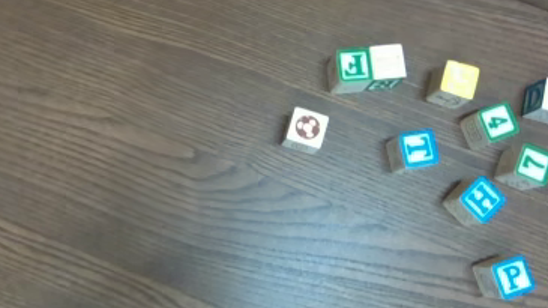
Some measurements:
If the picture were flipped upside down, would the green-lettered cube near (526, 167) be below the yellow cube near (452, 90)?
[a] yes [b] no

b

If you spun the picture half a turn, which of the green-lettered cube near (526, 167) or the yellow cube near (452, 90) would sit lower in the frame?
[a] the green-lettered cube [b] the yellow cube

b

